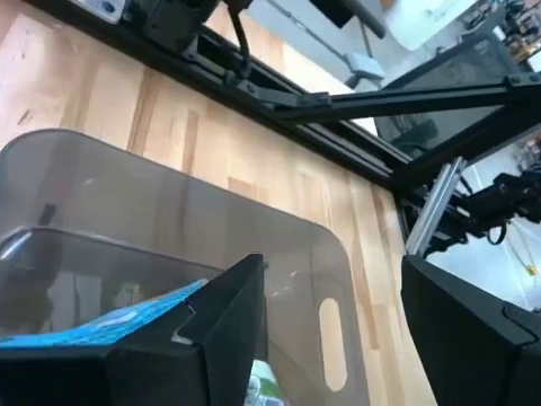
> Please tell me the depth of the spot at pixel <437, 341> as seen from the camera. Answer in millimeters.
It's about 78 mm away.
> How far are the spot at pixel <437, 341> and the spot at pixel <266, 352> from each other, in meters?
Approximately 0.212 m.
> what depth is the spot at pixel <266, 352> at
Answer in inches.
Close to 10.7 in.
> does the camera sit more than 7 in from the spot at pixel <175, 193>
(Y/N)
Y
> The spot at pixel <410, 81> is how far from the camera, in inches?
58.7 in or so.
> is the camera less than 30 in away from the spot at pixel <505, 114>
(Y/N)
Y
